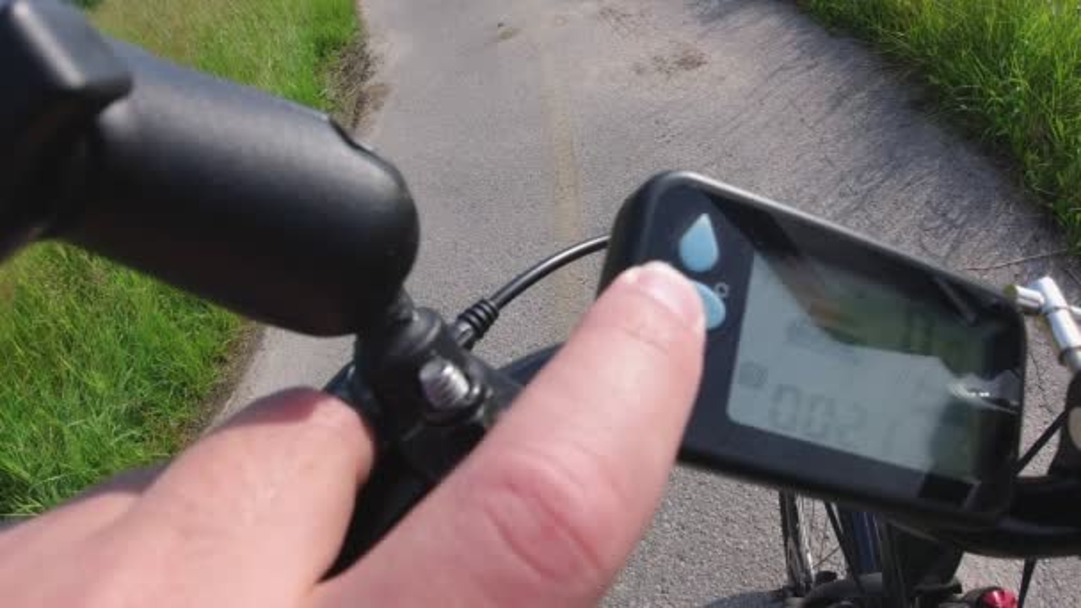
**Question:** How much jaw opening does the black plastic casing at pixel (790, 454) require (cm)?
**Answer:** 5.3 centimetres

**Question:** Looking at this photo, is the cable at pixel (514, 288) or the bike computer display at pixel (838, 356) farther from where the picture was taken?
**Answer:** the cable

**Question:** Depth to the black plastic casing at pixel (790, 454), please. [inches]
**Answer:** 10.5 inches

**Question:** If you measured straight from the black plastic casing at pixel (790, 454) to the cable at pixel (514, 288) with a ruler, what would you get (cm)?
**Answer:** 10.9 centimetres

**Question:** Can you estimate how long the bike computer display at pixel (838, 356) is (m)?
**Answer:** 0.093 metres

